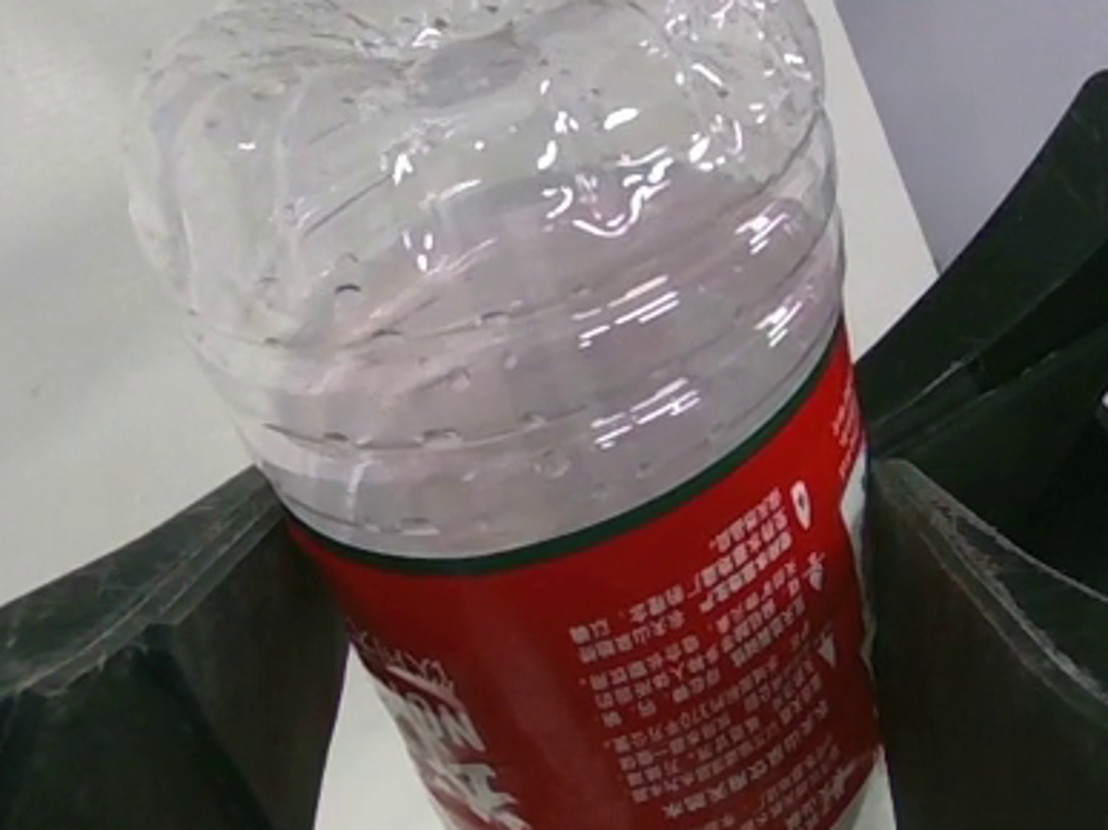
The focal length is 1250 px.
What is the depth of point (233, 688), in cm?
10.4
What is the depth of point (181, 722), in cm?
9.3
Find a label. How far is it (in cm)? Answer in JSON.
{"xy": [619, 668], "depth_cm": 11.2}
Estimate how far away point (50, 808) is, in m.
0.073
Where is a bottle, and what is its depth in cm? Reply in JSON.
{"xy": [485, 144], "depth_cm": 9.6}
